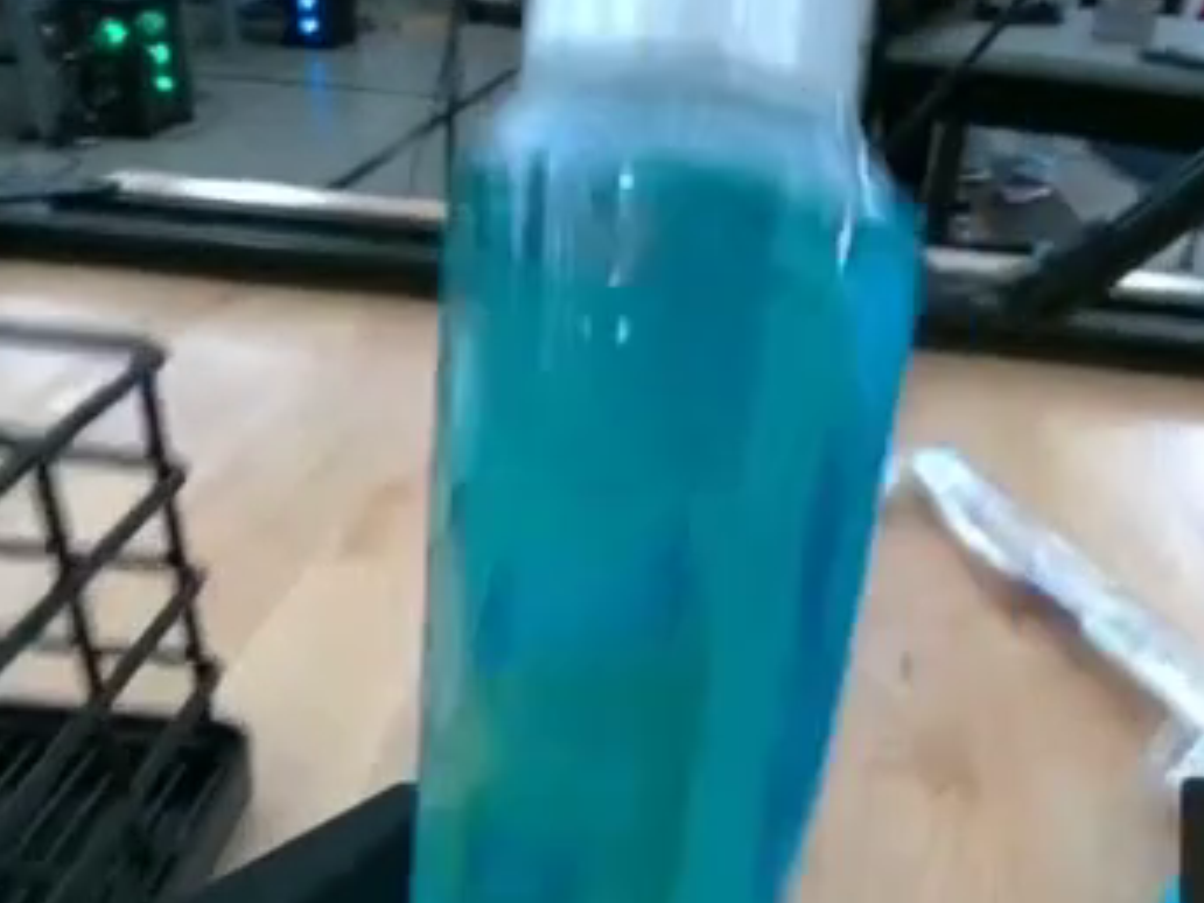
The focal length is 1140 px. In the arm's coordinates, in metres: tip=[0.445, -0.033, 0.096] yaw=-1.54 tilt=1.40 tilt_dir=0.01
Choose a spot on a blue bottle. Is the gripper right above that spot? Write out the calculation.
Blue bottle: pixel (656, 544)
Going straight down, the gripper lands: below the image
Error right in the image ≈ -0.016 m
Error up in the image ≈ -0.018 m (measured in the arm's xy plane; from this camera angle, the point appears above the landing spot)
Image right, in the arm's axes = (cos(yaw), sin(yaw)) = (cos(-1.54), sin(-1.54)) = (0.031, -1.000)
Image up, in the arm's axes = (-sin(yaw), cos(yaw)) = (1.000, 0.031)
Move = error right × image right + error up × image up = -0.016 × (0.031, -1.000) + (-0.018) × (1.000, 0.031) = (-0.018, 0.015) m
New position = tip + move = (0.445, -0.033) + (-0.018, 0.015) = (0.427, -0.018) m
Length of the move = √((-0.018)² + 0.015²) = 0.023 m
Lined up (within 0.02 m)? 0.023 ≥ 0.02, so no
